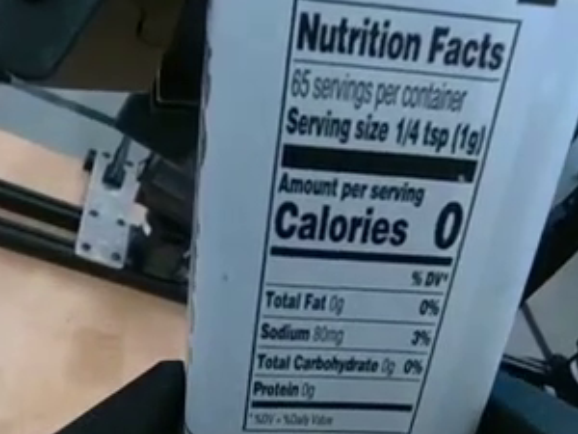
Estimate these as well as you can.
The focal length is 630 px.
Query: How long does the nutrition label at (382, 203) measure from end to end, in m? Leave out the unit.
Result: 0.055
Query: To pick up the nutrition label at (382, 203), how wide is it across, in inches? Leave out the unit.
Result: 0.9
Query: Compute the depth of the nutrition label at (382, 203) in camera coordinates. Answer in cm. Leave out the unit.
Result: 7.4
